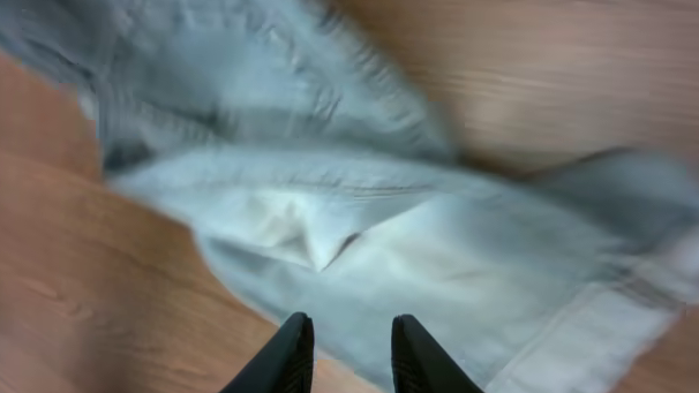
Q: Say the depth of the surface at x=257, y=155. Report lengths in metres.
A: I'd estimate 0.310 metres.
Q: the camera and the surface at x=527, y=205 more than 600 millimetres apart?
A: No.
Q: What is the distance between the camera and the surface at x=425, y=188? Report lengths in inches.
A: About 10.4 inches.
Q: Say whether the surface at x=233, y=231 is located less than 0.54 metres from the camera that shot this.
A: Yes.
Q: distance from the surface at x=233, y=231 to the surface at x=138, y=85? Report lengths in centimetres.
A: That's roughly 17.6 centimetres.
